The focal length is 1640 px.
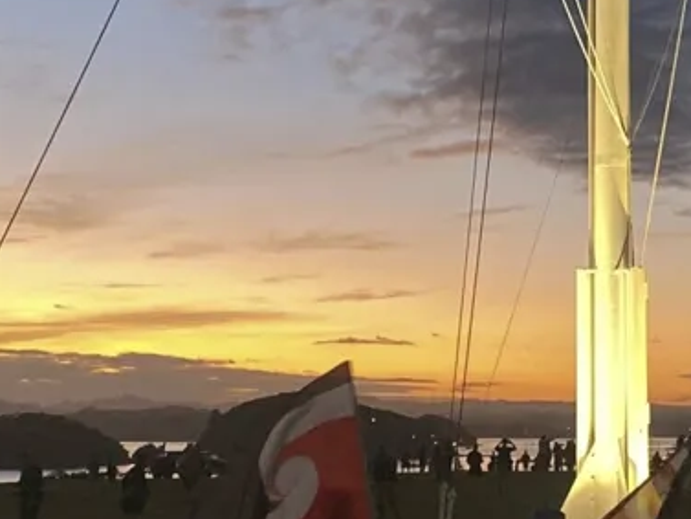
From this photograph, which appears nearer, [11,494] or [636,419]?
[636,419]

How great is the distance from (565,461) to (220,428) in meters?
50.3

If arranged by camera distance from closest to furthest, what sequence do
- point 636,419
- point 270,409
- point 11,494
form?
point 270,409 → point 636,419 → point 11,494

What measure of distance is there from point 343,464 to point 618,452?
8991mm

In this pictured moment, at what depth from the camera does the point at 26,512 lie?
29082mm

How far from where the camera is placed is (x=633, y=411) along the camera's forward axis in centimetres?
1710

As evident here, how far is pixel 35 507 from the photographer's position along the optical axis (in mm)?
29062

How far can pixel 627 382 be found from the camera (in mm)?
17139

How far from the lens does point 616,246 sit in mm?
17491

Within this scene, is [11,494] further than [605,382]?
Yes

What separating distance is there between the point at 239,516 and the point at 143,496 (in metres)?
18.4

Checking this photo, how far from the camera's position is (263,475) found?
8566 mm

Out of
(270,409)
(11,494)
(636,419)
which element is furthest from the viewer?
(11,494)

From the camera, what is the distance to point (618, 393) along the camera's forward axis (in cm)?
1714

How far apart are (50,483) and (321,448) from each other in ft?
144

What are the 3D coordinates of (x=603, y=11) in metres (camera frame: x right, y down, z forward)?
(2.81, -2.69, 17.64)

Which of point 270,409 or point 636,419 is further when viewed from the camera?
point 636,419

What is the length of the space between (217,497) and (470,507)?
2912 cm

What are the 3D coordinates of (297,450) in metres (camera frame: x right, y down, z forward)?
(-0.24, 0.98, 8.58)

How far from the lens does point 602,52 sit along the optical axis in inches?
692

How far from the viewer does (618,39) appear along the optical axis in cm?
1756

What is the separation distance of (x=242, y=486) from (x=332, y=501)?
0.47 metres

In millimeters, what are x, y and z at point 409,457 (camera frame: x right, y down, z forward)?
(2270, 6894, 57739)
